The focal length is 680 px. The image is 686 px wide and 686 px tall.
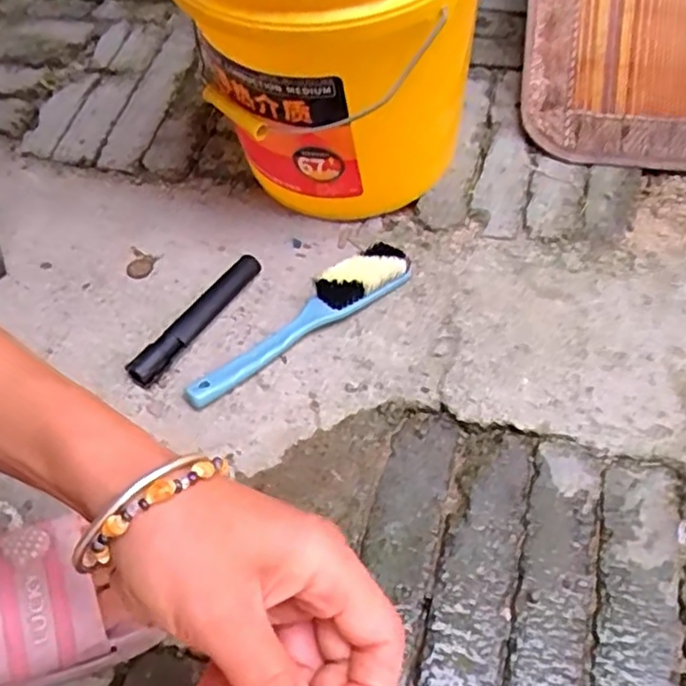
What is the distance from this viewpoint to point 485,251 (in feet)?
2.140

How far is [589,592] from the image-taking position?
460 millimetres

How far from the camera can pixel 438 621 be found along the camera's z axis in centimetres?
45.1

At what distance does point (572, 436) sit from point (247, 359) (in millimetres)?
267

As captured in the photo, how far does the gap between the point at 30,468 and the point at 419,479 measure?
0.319m

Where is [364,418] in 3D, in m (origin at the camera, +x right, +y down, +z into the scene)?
(0.017, 0.060, 0.547)

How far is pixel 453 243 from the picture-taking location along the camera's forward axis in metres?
0.660

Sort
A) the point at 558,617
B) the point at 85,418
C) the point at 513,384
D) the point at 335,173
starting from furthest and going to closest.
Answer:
the point at 335,173 > the point at 513,384 > the point at 558,617 > the point at 85,418

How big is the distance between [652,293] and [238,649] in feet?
1.705

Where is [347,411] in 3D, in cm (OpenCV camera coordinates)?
(0.4, 5.5, 55.3)

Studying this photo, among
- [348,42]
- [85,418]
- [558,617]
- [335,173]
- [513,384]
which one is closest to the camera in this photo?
[85,418]

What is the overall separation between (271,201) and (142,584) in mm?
539

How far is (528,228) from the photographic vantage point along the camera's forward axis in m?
0.665

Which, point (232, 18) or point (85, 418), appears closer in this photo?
point (85, 418)

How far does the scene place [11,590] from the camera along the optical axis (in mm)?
408

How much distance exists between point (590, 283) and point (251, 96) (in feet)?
1.118

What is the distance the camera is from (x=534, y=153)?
0.720 m

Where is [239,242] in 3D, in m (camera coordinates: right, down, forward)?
(-0.103, -0.099, 0.678)

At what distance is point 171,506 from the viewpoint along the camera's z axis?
235 millimetres

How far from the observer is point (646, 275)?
0.625 meters

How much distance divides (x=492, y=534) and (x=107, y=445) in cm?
32.2

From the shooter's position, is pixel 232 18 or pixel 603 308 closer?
pixel 232 18

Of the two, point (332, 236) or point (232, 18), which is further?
point (332, 236)
